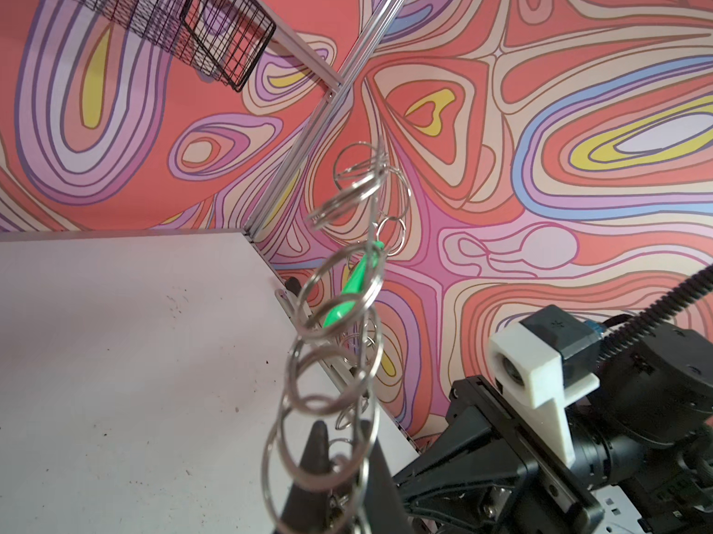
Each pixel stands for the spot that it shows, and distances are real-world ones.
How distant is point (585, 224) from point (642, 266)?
111mm

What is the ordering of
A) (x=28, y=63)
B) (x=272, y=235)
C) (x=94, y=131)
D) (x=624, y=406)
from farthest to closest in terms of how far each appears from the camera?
(x=272, y=235), (x=94, y=131), (x=28, y=63), (x=624, y=406)

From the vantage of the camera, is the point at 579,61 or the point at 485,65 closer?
the point at 579,61

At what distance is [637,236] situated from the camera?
57.8cm

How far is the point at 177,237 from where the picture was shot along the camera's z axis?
67.6cm

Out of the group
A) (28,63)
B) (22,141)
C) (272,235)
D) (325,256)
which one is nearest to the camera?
(28,63)

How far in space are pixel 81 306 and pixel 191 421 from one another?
23.0cm

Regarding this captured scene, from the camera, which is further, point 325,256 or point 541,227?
point 325,256

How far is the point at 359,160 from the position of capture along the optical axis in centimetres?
78.2

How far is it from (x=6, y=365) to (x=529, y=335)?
0.535 meters

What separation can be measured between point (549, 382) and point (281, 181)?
82.2 cm

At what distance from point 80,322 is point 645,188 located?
3.051ft

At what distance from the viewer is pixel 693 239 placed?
551 mm

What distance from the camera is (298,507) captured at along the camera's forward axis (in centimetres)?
6.2

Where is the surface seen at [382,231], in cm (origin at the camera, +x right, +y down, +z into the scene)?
(6.2, -8.3, 76.9)

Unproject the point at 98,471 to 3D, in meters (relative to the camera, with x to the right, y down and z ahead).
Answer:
(-0.291, 0.216, 0.334)

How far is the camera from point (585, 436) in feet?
0.732

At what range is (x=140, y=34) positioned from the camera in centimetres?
41.6

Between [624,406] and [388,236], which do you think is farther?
[388,236]

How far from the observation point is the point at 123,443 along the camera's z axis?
1.198ft

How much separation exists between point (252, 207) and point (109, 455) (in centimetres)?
65.1

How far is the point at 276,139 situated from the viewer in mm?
769

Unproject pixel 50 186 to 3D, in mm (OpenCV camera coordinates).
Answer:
(-487, -119, 465)
